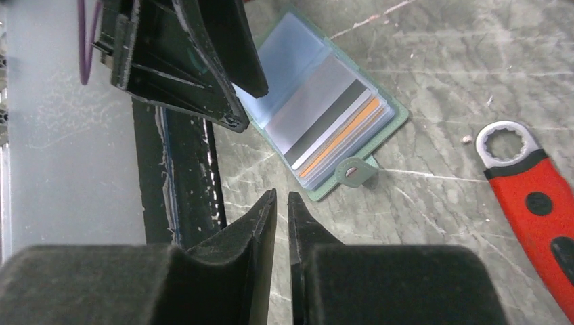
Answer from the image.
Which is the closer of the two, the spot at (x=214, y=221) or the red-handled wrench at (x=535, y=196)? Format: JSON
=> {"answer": "red-handled wrench at (x=535, y=196)"}
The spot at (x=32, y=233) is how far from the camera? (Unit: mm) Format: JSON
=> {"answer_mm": 491}
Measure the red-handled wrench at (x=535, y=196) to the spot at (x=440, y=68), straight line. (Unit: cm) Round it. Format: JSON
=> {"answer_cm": 10}
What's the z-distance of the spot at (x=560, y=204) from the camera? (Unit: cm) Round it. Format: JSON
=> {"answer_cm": 17}
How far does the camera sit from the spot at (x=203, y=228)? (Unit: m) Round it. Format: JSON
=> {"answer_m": 0.31}
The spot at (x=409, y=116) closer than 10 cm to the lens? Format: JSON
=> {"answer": false}
